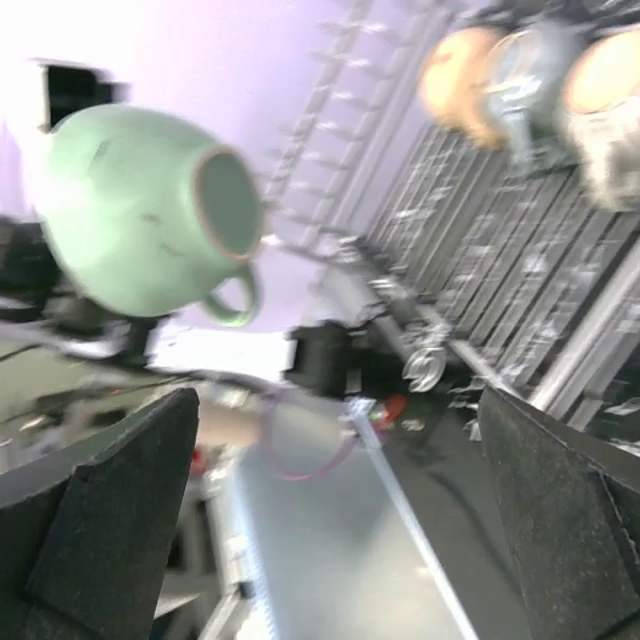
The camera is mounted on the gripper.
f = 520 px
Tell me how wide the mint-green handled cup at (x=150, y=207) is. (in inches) Best guess: 3 inches.
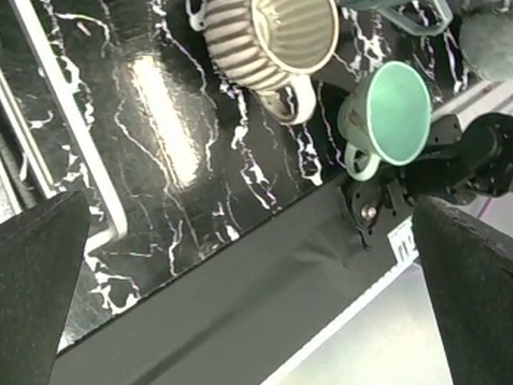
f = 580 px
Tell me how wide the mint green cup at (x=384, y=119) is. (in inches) Best guess: 4 inches.
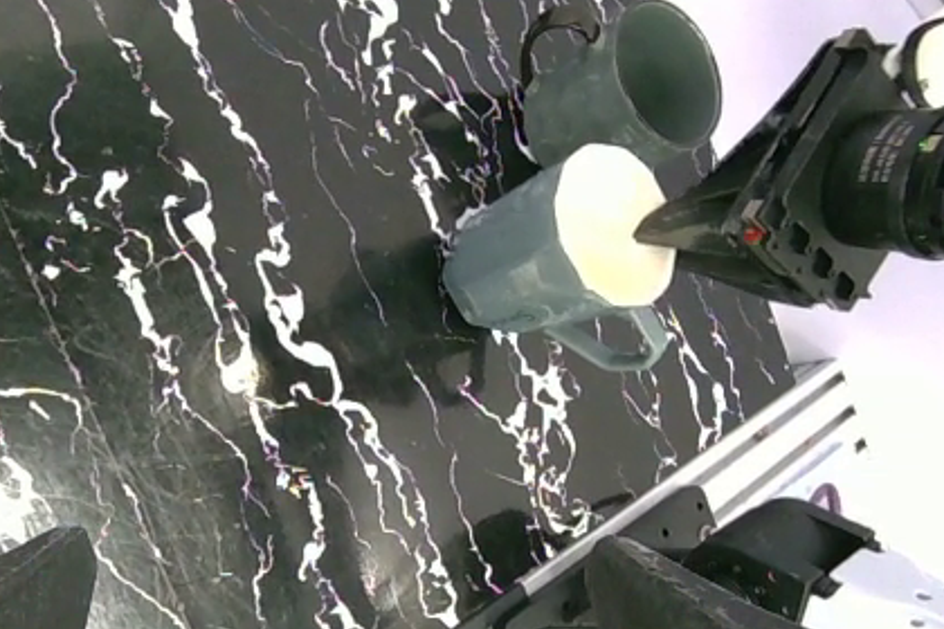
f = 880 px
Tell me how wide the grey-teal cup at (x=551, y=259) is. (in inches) Best guess: 4 inches.
